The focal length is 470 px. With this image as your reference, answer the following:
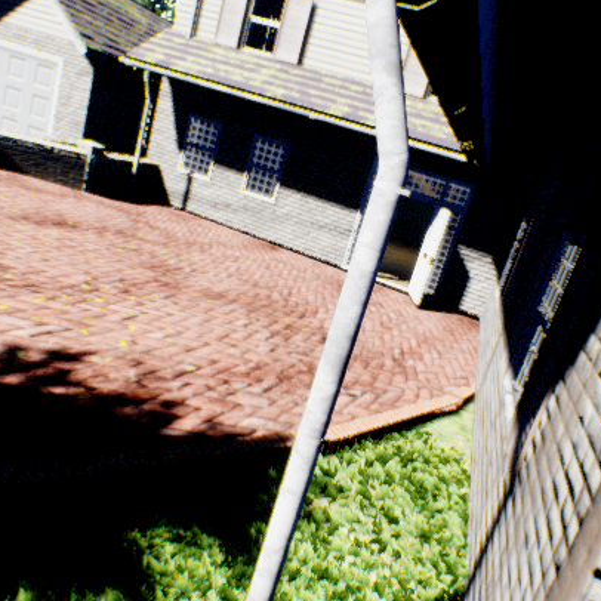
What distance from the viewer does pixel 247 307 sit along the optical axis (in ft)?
24.4

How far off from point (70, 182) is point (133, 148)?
17.7ft

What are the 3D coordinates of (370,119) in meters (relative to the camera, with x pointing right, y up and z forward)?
(1.57, 4.01, 10.09)

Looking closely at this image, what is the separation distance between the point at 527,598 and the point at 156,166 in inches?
531

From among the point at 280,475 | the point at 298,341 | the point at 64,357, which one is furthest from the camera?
the point at 298,341

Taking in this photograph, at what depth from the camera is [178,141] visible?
13235mm

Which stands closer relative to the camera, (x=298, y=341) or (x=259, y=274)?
(x=298, y=341)

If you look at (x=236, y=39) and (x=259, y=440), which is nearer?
(x=259, y=440)

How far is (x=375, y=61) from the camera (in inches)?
60.8

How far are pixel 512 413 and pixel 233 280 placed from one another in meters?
5.84

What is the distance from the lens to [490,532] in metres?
3.11

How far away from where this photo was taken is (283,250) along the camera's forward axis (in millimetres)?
12418

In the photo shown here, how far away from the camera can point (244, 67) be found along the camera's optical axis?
1149 cm

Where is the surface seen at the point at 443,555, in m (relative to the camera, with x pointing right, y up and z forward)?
(1.06, -1.86, 3.51)

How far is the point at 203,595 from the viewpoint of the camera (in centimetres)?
276

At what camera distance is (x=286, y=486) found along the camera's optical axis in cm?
200

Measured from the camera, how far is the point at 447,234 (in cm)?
1740

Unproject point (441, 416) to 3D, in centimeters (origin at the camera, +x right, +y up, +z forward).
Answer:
(184, -148, 604)

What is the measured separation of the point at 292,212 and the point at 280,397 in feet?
26.4

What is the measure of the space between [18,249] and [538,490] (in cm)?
683

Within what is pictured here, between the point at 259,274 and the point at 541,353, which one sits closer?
the point at 541,353

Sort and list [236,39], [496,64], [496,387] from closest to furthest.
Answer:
[496,64]
[496,387]
[236,39]

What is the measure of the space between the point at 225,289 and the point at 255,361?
2537mm
